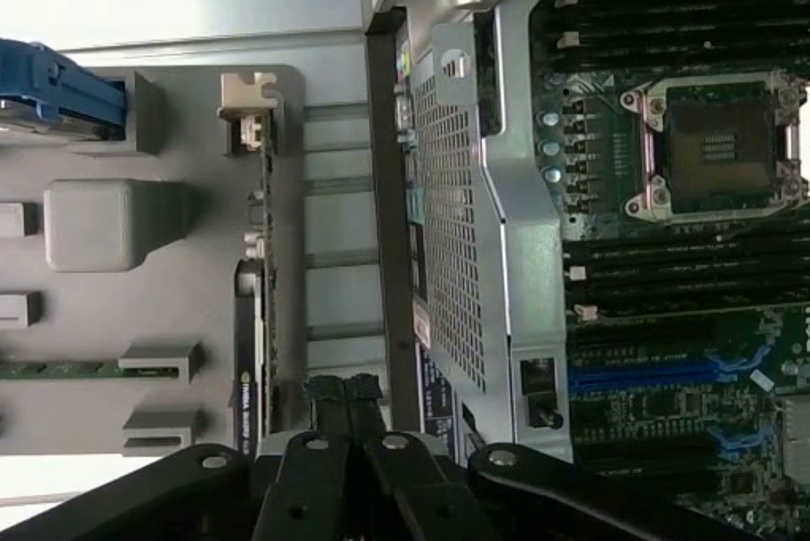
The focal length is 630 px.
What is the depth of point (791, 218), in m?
0.324
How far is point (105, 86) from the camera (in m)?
0.263
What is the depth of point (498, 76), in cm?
18.6
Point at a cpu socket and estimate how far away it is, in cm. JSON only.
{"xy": [718, 143], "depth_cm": 32.1}
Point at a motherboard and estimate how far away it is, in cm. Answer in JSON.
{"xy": [679, 84], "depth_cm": 32.0}
